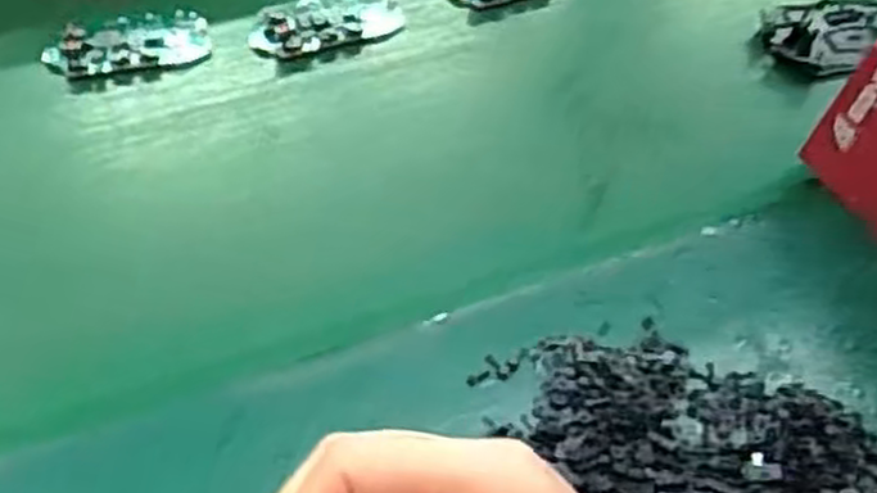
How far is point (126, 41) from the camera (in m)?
0.61
